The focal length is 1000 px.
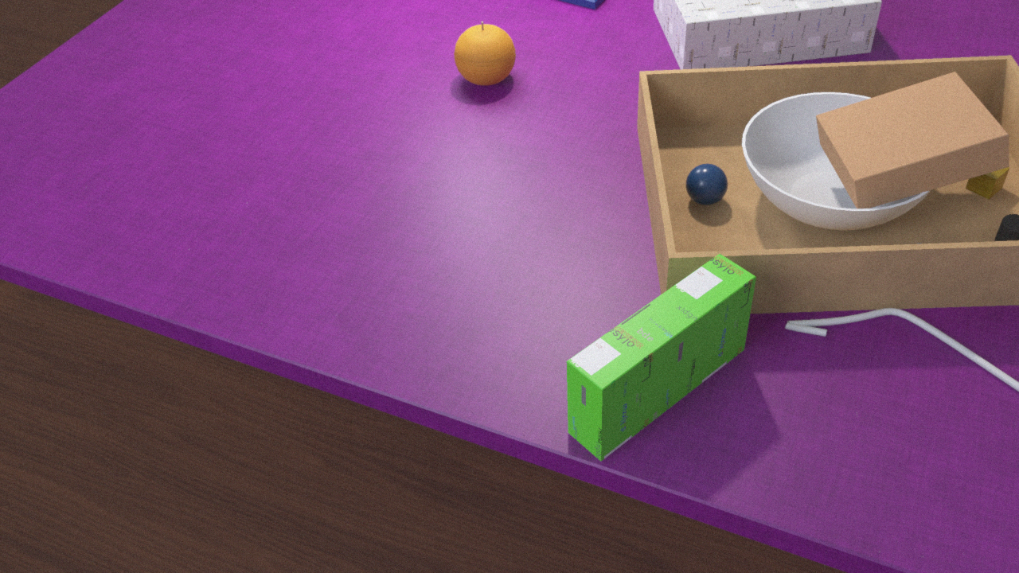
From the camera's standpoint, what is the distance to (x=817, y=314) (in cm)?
92.5

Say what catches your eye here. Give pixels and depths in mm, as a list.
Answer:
- box (912, 141): 935 mm

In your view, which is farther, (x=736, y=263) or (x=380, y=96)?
(x=380, y=96)

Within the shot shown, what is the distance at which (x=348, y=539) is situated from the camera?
161.0 centimetres

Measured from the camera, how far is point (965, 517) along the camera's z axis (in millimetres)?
767

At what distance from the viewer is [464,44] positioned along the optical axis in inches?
46.58

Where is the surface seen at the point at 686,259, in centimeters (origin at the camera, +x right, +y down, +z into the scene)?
(15.7, -2.4, 88.2)

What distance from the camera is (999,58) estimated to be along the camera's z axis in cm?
107.5

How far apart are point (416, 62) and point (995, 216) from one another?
69.7 centimetres

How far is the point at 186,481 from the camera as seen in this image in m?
1.71

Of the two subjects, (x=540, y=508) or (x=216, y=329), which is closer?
(x=216, y=329)

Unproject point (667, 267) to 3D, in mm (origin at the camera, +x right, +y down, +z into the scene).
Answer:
(142, -17, 894)

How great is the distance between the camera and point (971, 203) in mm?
1019

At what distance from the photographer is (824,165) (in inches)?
41.96

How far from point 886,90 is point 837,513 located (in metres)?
0.54

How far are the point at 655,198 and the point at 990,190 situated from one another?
0.35 metres

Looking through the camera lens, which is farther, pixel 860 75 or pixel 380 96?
pixel 380 96

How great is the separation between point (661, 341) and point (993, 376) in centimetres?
30.9
